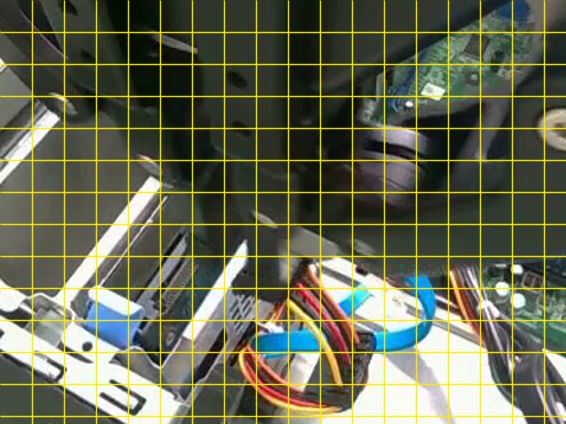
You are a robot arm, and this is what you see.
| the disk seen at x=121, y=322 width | 1.7 centimeters |
